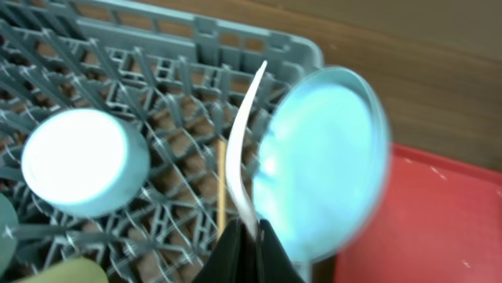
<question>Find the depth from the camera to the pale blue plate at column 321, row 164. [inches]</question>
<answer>About 10.0 inches from the camera.</answer>
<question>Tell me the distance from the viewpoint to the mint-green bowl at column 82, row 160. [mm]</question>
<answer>Somewhere near 246 millimeters.</answer>
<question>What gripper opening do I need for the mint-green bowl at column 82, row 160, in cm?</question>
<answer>That'd be about 11.6 centimeters.</answer>
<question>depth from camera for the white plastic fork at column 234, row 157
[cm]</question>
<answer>Around 10.3 centimeters.</answer>
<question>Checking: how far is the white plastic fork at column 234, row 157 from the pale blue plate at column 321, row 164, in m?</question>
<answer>About 0.170 meters.</answer>
